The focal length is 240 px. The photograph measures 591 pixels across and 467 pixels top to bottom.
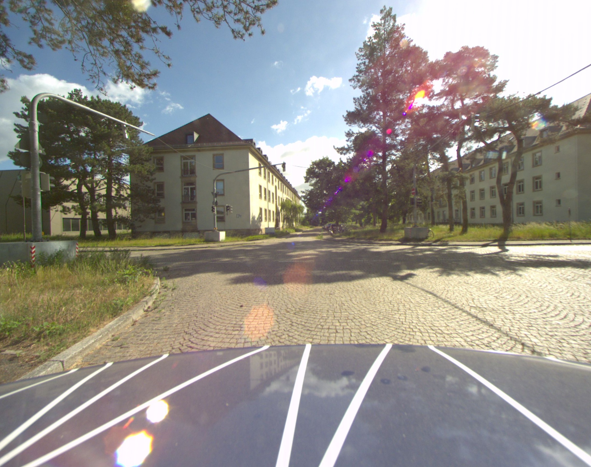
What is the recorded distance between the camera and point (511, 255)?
10671 millimetres

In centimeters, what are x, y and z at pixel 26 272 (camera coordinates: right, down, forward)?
(-743, 107, 709)

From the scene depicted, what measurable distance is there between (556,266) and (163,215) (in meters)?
39.0

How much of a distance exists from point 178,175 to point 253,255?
83.4 ft

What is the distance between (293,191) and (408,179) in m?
52.9

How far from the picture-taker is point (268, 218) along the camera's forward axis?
4117cm

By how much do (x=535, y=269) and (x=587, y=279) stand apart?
1395 mm

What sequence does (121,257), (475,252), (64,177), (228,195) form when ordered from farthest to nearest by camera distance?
1. (228,195)
2. (64,177)
3. (475,252)
4. (121,257)

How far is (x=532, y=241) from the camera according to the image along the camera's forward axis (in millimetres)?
15532

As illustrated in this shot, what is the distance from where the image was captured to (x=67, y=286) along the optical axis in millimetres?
6094

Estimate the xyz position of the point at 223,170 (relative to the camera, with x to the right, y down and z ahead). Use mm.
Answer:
(-9525, -8380, 31950)

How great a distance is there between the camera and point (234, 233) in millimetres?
32130

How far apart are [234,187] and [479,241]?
27.1 meters

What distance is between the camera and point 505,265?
331 inches

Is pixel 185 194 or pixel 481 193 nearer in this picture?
pixel 185 194

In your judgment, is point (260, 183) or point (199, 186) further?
point (260, 183)

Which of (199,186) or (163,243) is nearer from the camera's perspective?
(163,243)

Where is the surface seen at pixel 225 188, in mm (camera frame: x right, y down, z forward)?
(-9140, -6048, 31955)

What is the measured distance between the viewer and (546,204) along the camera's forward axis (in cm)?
3055

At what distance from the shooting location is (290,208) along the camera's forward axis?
4998cm

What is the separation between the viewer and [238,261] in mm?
11188

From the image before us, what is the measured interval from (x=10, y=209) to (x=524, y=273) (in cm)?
5612

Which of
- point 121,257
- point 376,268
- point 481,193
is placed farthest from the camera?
point 481,193
